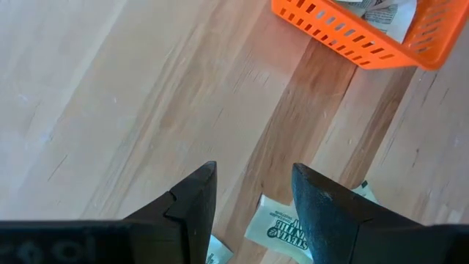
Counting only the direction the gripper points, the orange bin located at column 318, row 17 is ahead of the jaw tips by 0.067 m.
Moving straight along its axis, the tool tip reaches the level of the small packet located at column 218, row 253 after 0.035 m.
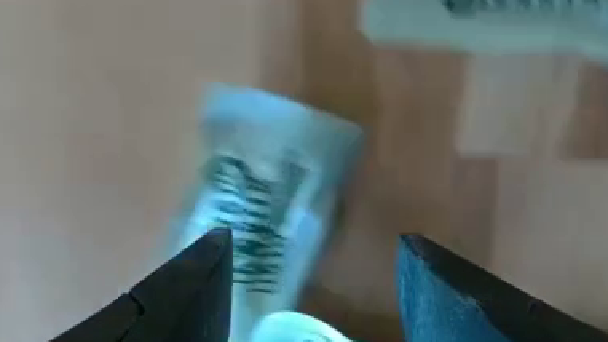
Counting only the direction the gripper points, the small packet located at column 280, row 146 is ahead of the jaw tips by 0.013 m.
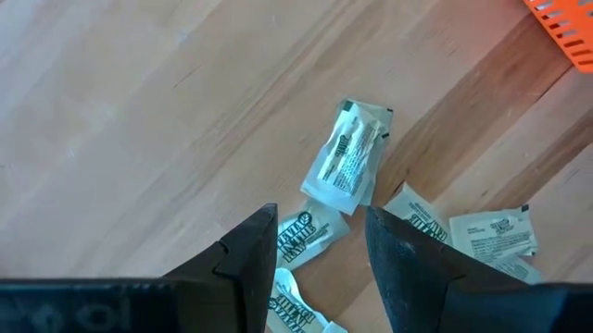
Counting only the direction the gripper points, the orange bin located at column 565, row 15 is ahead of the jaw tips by 0.084 m.
